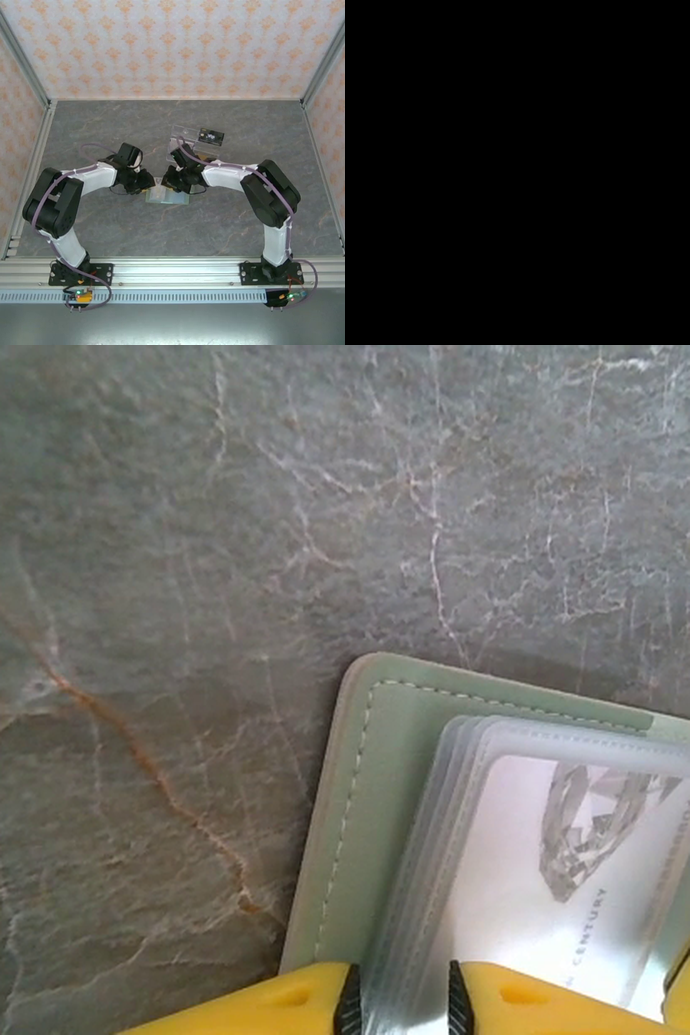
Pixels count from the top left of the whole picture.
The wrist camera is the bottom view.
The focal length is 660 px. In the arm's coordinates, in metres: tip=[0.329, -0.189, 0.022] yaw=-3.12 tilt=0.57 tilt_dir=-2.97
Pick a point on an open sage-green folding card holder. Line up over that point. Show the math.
Open sage-green folding card holder: pixel (356, 831)
Going straight down, the gripper lands at: (403, 992)
Error right in the image ≈ -0.003 m
Error up in the image ≈ 0.024 m
Image right, in the arm's axes = (cos(yaw), sin(yaw)) = (cos(-3.12), sin(-3.12)) = (-1.000, -0.022)
Image up, in the arm's axes = (-sin(yaw), cos(yaw)) = (0.022, -1.000)
Move = error right × image right + error up × image up = -0.003 × (-1.000, -0.022) + 0.024 × (0.022, -1.000) = (0.004, -0.024) m
Target = tip + move = (0.329, -0.189) + (0.004, -0.024) = (0.333, -0.213) m
Distance to move = √(0.004² + (-0.024)²) = 0.024 m
Lined up to begin with (within 0.02 m)? 0.024 ≥ 0.02, so no
